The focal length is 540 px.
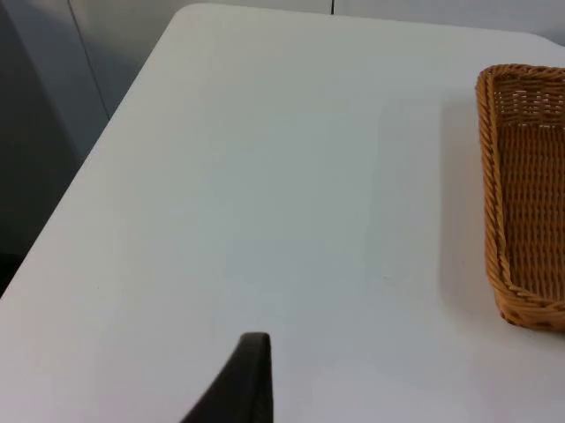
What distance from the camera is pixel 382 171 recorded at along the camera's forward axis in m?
0.548

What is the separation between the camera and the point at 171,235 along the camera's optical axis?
0.495m

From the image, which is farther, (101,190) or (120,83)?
(120,83)

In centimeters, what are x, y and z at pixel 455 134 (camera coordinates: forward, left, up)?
(58.3, -18.2, 9.3)

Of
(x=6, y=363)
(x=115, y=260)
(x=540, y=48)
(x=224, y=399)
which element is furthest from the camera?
(x=540, y=48)

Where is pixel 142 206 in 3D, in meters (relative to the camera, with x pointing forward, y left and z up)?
(0.518, 0.136, 0.014)

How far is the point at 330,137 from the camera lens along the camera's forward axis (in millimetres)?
580

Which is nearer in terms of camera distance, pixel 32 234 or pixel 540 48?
pixel 540 48

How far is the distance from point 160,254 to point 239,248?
0.231 feet

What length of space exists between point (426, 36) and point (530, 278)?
0.383 metres

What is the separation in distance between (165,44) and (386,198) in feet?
1.200

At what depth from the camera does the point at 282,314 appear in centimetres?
44.3

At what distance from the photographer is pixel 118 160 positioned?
0.558 meters

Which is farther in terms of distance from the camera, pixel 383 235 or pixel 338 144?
pixel 338 144

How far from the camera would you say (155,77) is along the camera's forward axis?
2.134 feet

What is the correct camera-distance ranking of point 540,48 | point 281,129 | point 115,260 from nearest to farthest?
point 115,260
point 281,129
point 540,48

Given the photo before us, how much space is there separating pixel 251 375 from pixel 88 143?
993 millimetres

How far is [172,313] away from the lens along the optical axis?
0.443 m

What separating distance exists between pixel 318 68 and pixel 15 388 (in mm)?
469

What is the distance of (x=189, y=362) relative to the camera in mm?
416

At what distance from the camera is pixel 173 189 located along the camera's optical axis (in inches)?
20.95

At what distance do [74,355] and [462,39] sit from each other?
0.587 m

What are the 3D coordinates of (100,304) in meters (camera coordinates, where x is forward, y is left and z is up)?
(0.449, 0.153, -0.069)
